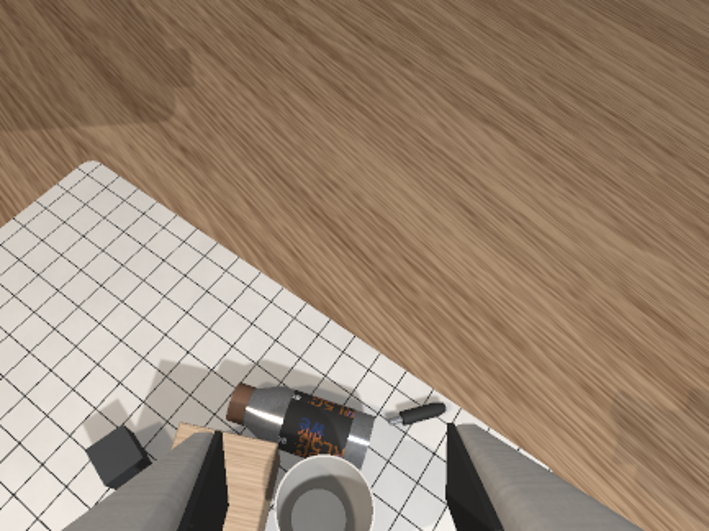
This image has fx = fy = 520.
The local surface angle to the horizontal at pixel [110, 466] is 1 degree.
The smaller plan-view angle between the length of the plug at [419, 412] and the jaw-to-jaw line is 14 degrees.
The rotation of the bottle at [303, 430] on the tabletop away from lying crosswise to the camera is 16 degrees.
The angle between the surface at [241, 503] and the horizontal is 0 degrees.
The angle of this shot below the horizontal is 60 degrees.
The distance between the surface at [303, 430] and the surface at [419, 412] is 10 cm.
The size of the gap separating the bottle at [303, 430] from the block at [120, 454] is 6 cm.
